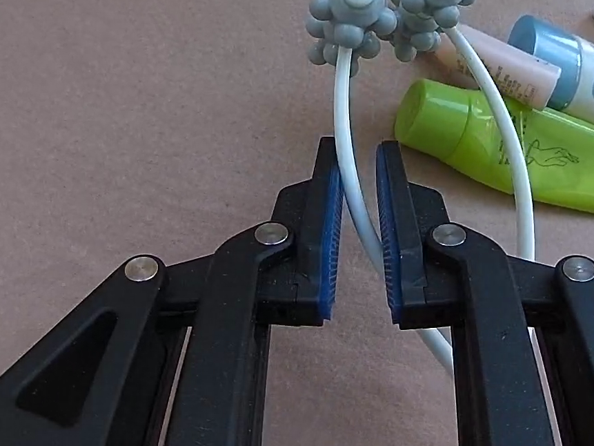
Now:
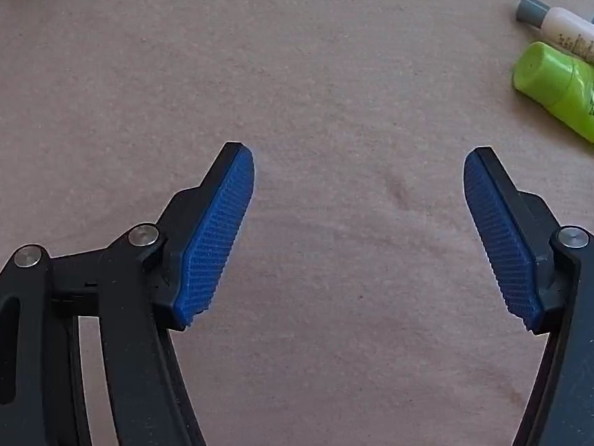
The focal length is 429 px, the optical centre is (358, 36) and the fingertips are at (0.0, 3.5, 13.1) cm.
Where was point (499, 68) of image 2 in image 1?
[375, 114]
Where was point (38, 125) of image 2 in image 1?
out of view
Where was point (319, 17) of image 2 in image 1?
[139, 78]
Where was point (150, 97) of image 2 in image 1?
out of view
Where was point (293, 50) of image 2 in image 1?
[109, 123]
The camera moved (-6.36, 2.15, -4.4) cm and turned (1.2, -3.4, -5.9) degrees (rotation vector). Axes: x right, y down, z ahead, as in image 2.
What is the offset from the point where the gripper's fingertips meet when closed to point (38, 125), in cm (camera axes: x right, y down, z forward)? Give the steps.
In image 1: out of view, so can't triangulate
Estimated depth ≈ 13.9 cm
Right of the camera ≈ -13.3 cm
Down from the camera ≈ 3.7 cm
Offset = (right, down, depth) - fingertips = (-13.3, 3.7, 13.9) - (0.0, 3.5, 13.1) = (-13.3, 0.2, 0.8) cm
Between the fingers? no
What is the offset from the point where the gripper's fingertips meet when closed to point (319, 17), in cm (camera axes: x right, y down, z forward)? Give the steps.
In image 1: (139, 78)
Lens distortion: too large to triangulate
Estimated depth ≈ 21.0 cm
Right of the camera = (x - centre x) * depth / focal length = (319 - 358) * 21.0 / 429 = -1.9 cm
Down from the camera = (y - centre y) * depth / focal length = (17 - 36) * 21.0 / 429 = -0.9 cm
Offset = (right, down, depth) - fingertips = (-1.9, -0.9, 21.0) - (0.0, 3.5, 13.1) = (-1.9, -4.4, 7.9) cm
Between the fingers? no
